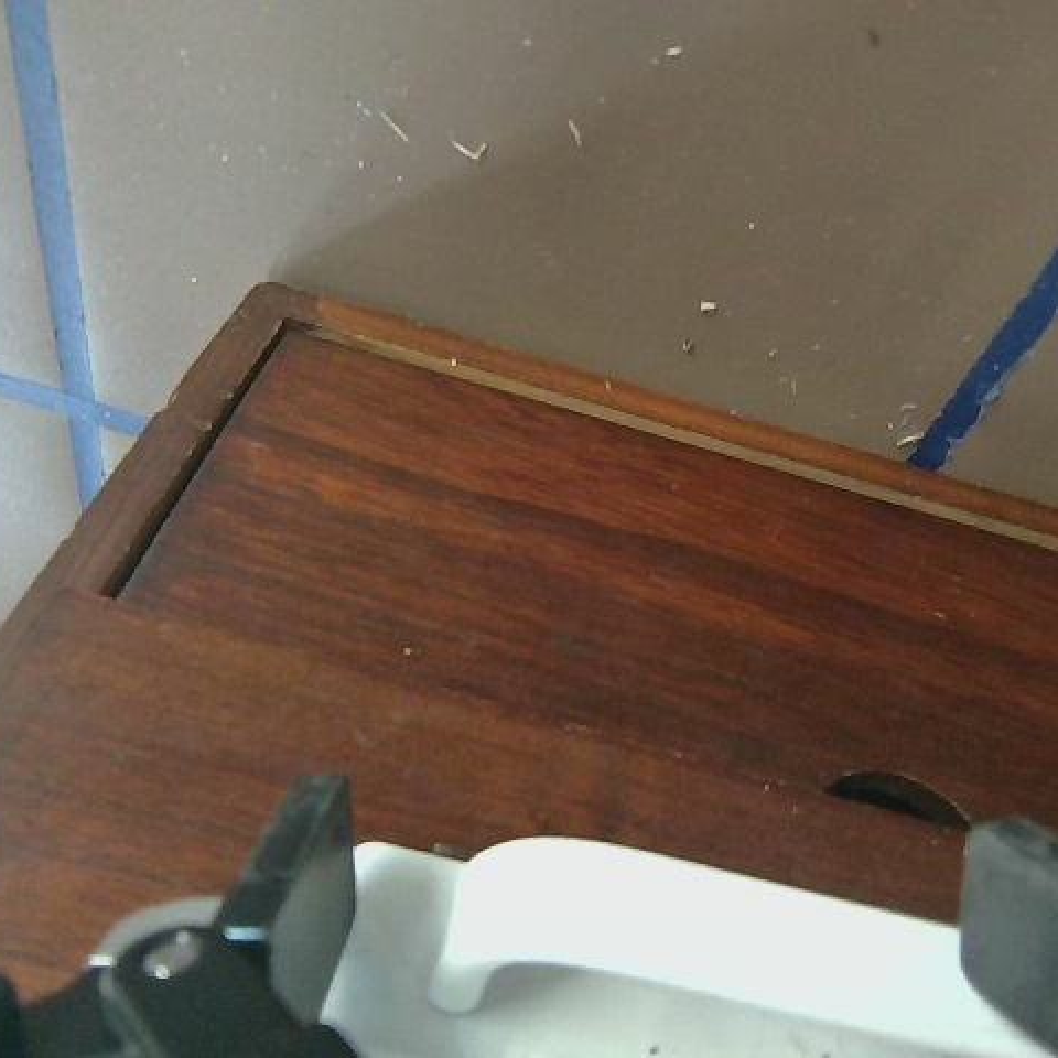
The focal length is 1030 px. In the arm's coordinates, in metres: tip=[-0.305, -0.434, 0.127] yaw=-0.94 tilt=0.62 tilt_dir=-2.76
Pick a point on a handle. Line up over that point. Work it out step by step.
Handle: pixel (635, 929)
Spot straight below the gripper: (733, 301)
Error right in the image ≈ -0.001 m
Error up in the image ≈ -0.027 m
Image right, in the arm's axes = (cos(yaw), sin(yaw)) = (cos(-0.94), sin(-0.94)) = (0.590, -0.808)
Image up, in the arm's axes = (-sin(yaw), cos(yaw)) = (0.808, 0.590)
Move = error right × image right + error up × image up = -0.001 × (0.590, -0.808) + (-0.027) × (0.808, 0.590) = (-0.022, -0.015) m
Target = tip + move = (-0.305, -0.434) + (-0.022, -0.015) = (-0.327, -0.449) m
Length of the move = √((-0.022)² + (-0.015)²) = 0.027 m
Lined up already (within 0.02 m)? 0.027 ≥ 0.02, so no
